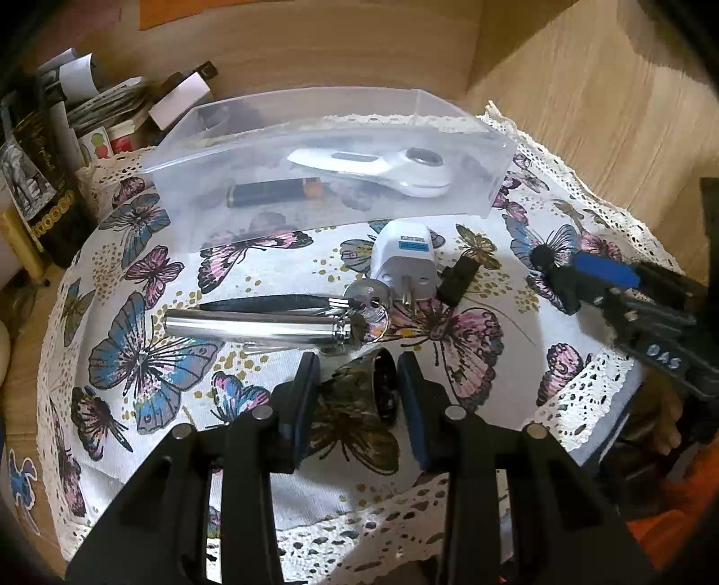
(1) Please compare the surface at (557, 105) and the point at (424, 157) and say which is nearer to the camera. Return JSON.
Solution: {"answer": "point at (424, 157)"}
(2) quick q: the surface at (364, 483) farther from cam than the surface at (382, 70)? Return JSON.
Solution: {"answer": false}
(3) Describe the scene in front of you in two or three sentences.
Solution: A table is covered with a white, lace-edged cloth printed with colourful butterflies. A clear plastic container stands near the back, with a silver cylinder and a small white device in front of it. Papers and other items are piled at the left, and another black gripper-like device reaches in from the right.
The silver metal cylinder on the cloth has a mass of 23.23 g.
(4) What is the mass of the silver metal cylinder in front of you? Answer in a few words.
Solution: 23.23 g
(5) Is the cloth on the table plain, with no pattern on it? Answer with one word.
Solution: No
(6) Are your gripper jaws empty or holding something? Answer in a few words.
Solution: Holding something
